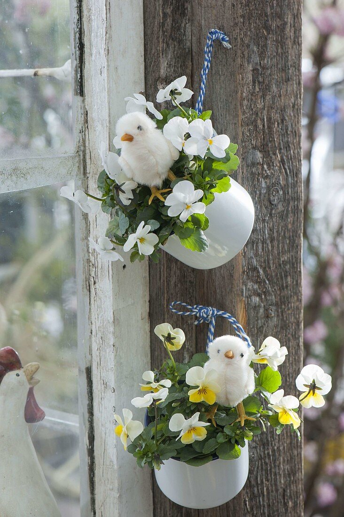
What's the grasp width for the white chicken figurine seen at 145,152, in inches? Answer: About 1.8 inches
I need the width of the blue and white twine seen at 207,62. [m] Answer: About 0.006 metres
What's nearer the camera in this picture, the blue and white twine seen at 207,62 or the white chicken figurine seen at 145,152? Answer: The white chicken figurine
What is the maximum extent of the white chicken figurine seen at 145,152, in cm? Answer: About 7.8 centimetres
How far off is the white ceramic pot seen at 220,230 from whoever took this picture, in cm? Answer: About 61.0 centimetres
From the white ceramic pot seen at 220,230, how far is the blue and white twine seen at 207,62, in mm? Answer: About 180 millimetres
